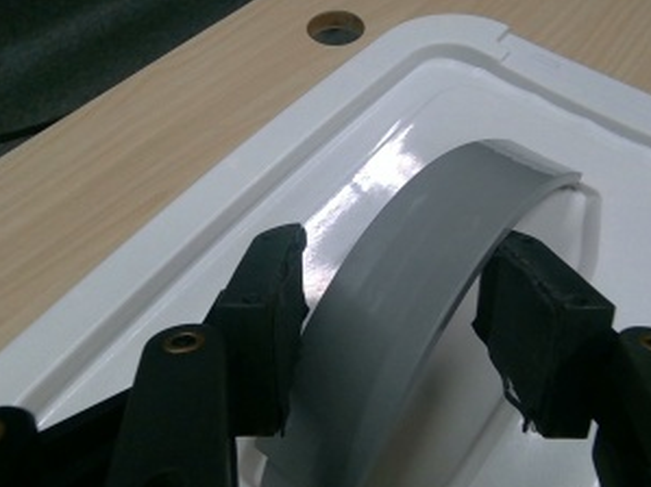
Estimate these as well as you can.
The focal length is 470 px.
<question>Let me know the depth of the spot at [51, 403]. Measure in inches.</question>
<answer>Around 9.6 in.</answer>
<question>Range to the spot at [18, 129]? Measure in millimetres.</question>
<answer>Around 1259 mm.</answer>
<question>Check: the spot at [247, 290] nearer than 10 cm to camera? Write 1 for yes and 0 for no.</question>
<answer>1</answer>
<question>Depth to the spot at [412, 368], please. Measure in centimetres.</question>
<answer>Around 8.2 cm.</answer>
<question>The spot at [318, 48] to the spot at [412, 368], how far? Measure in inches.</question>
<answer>Around 14.2 in.</answer>
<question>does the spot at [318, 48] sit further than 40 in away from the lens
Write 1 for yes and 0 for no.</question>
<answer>0</answer>
